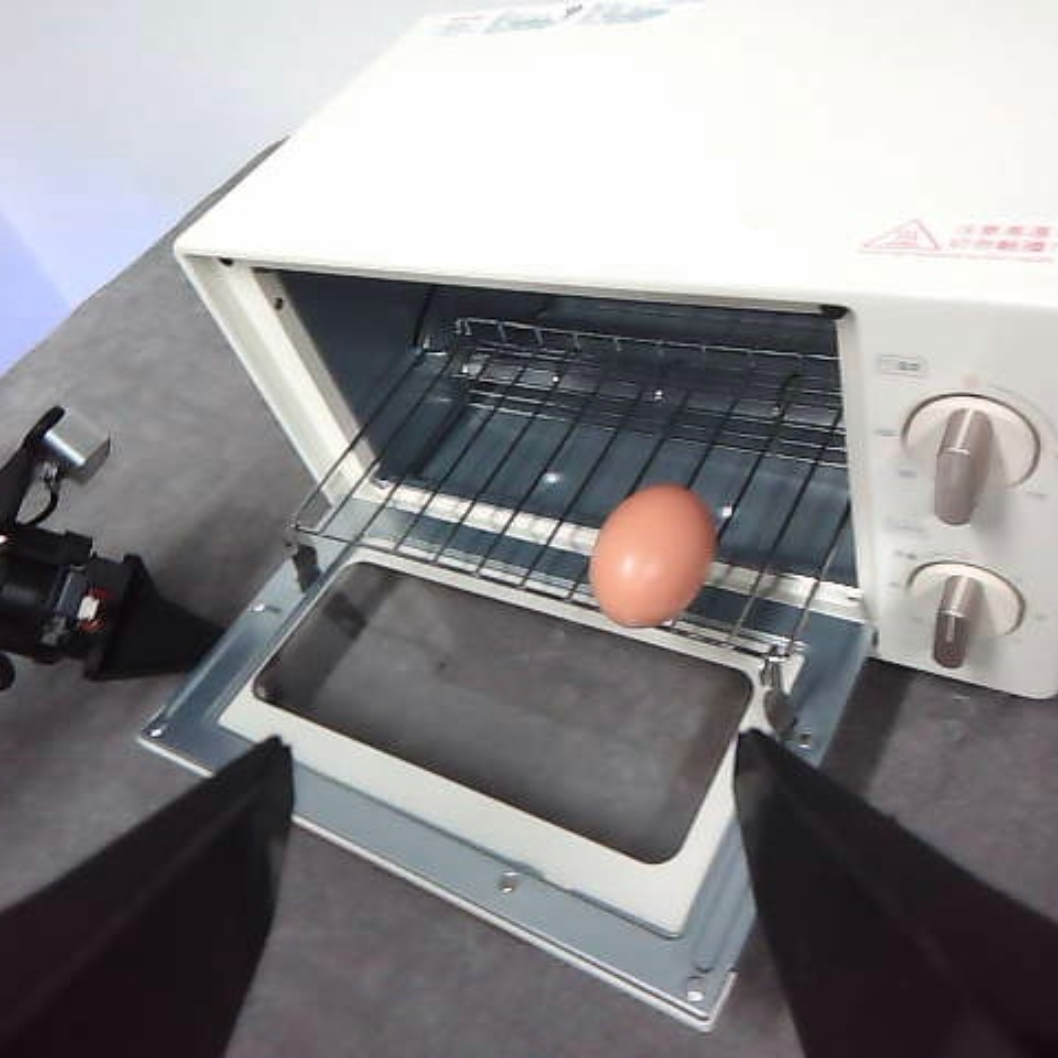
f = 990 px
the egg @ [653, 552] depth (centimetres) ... 36.5
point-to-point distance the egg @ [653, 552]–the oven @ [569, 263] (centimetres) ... 10.9
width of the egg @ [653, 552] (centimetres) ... 4.2
